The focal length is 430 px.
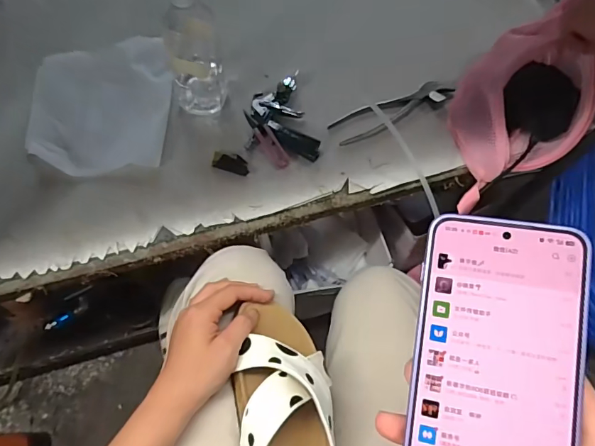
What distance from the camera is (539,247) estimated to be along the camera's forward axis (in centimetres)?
23.1

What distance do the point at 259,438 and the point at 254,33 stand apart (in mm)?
545

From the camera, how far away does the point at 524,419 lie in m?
0.22

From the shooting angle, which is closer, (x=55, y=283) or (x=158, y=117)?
(x=55, y=283)

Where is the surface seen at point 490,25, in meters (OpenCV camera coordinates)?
(0.304, -0.313, 0.685)

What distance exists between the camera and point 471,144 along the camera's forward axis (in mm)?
582

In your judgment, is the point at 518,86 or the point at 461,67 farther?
the point at 461,67

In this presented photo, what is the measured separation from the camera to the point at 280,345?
400mm

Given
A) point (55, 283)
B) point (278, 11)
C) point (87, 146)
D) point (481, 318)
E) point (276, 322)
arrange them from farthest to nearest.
1. point (278, 11)
2. point (87, 146)
3. point (55, 283)
4. point (276, 322)
5. point (481, 318)

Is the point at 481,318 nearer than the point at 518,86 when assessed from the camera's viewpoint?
Yes

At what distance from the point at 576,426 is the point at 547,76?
495 mm

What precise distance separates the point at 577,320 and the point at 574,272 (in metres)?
0.02

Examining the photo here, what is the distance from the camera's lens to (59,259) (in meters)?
0.52

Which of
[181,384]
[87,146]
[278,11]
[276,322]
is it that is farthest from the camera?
[278,11]

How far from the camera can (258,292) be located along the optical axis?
0.43m

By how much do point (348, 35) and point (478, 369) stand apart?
585 mm

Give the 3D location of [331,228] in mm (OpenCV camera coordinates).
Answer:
(67, 11, 854)

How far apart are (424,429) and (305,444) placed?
20.0cm

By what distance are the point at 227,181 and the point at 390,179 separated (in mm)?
215

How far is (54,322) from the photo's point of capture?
2.485 feet

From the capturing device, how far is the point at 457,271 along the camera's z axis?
0.779ft

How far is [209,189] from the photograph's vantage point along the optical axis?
1.819ft

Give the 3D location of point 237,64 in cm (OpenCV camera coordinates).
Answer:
(-9.0, -23.7, 63.3)
